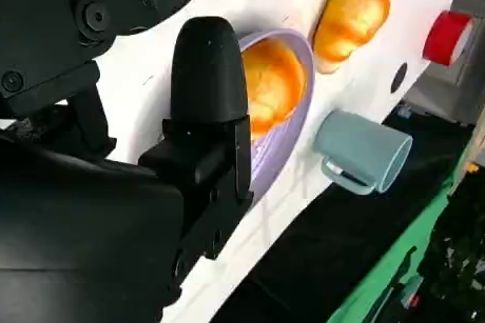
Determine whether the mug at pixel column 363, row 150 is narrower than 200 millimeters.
yes
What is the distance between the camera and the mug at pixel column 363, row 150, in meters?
0.489 meters
